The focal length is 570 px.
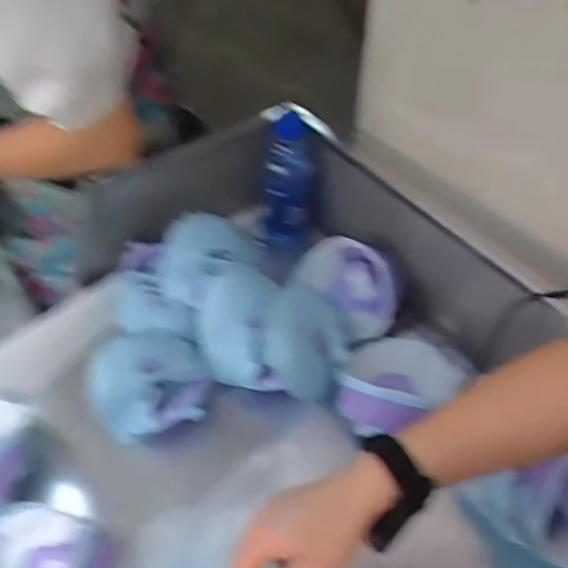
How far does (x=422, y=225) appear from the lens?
68.5cm

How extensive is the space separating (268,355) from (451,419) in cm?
28.1

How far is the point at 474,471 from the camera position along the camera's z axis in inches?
16.21

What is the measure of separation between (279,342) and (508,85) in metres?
0.36

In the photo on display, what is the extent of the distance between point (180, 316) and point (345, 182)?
0.29 metres

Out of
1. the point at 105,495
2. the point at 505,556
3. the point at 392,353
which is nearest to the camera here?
the point at 505,556

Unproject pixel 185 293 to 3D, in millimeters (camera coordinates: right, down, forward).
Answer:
(-125, 12, 720)

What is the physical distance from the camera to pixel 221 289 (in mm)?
702

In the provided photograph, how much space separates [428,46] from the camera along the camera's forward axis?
913 millimetres

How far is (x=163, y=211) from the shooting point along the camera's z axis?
805 millimetres

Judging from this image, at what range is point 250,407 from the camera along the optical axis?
679 mm

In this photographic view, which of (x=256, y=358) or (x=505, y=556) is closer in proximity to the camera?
(x=505, y=556)

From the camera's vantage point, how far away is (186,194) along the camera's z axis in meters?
0.83

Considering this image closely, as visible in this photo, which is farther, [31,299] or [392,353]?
[31,299]

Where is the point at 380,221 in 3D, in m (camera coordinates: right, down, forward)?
(0.139, -0.090, 0.822)

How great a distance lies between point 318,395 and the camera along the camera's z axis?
2.180 ft

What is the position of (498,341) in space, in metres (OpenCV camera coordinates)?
(0.227, 0.061, 0.603)

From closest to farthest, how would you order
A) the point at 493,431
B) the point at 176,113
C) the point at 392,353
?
the point at 493,431
the point at 392,353
the point at 176,113

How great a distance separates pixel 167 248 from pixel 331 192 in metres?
0.24

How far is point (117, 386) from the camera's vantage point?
2.182 ft

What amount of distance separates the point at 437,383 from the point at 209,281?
0.31m

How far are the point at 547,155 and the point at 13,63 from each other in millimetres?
574

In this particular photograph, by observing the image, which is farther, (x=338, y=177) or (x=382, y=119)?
(x=382, y=119)
